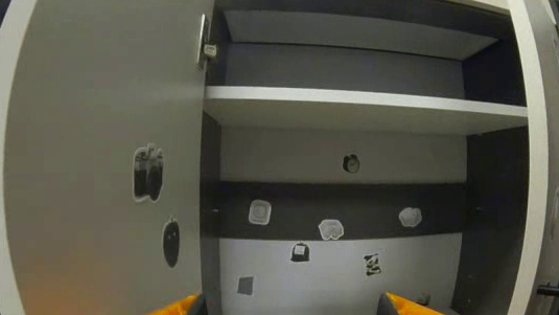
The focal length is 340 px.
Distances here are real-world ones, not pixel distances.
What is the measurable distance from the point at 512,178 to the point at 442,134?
17.4 centimetres

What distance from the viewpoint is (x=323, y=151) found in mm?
574

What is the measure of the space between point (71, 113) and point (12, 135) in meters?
0.04

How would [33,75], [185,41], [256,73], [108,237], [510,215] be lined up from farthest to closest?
[256,73] → [510,215] → [185,41] → [108,237] → [33,75]

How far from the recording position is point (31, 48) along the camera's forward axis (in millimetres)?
76

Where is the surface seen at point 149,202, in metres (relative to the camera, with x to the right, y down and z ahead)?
(-0.077, 0.030, 0.186)

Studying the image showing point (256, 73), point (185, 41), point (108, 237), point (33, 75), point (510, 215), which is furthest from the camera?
point (256, 73)

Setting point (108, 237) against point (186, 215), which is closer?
point (108, 237)

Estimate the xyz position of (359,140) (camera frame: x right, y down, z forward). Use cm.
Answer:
(14.2, -3.3, 57.7)

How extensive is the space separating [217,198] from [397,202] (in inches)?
12.63

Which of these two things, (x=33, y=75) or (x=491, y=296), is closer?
(x=33, y=75)

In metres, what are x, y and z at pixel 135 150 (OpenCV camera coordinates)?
(-0.077, -0.004, 0.167)

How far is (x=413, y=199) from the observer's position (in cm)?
58.0

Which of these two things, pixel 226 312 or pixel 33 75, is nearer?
pixel 33 75

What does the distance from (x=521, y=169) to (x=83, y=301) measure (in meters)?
0.55

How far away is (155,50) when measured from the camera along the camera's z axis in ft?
0.61

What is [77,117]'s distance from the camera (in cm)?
11.0

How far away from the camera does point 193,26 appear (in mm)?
268

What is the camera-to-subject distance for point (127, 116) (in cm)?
15.6

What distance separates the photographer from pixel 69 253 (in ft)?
0.33

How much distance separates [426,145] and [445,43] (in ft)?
0.71

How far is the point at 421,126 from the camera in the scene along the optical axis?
19.11 inches

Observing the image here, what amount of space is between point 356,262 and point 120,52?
559 mm
